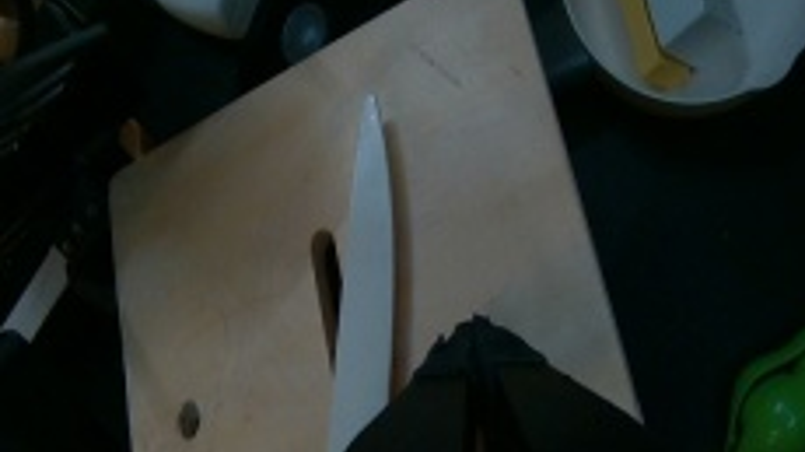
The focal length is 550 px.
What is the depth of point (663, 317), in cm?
23.1
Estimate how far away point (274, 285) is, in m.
0.163
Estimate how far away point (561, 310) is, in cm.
13.8
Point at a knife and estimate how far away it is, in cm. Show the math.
Location: (362, 383)
Opposite edges: (343, 281), (395, 285)
Size in pixels = √((395 - 343)² + (285 - 281)²) = 52 px
Physical size ≈ 1.5 cm
Distance = focal length · physical size / size in pixels = 550 · 1.5 / 52 = 15.9 cm
